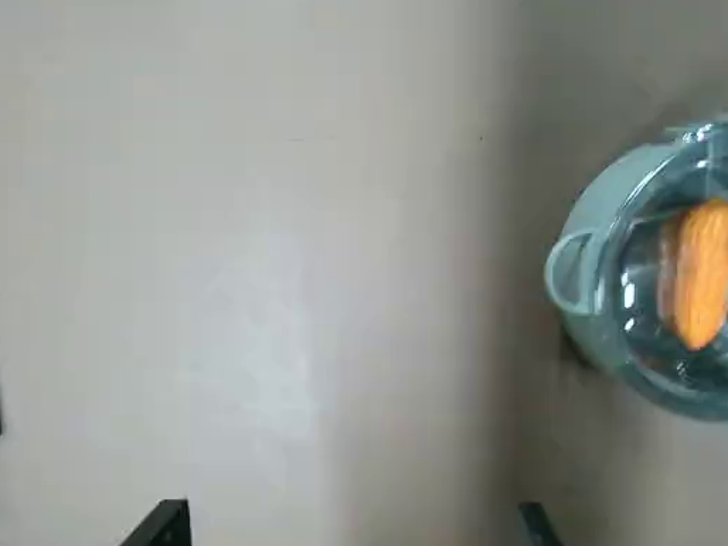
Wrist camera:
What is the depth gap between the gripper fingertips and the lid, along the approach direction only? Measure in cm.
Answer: Roughly 32.8 cm
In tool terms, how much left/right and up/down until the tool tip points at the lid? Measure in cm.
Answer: Right by 28.8 cm, up by 6.3 cm
